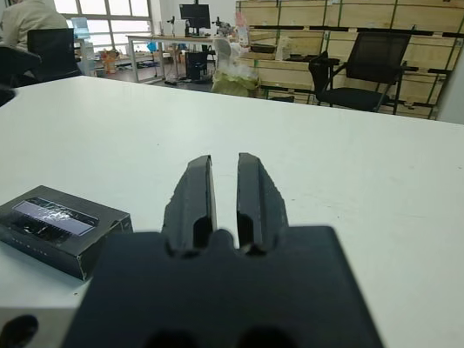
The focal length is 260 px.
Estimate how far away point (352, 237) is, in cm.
23.5
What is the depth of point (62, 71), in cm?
214.6
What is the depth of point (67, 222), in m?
0.216
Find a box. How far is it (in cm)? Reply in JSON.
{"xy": [57, 227], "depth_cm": 21.0}
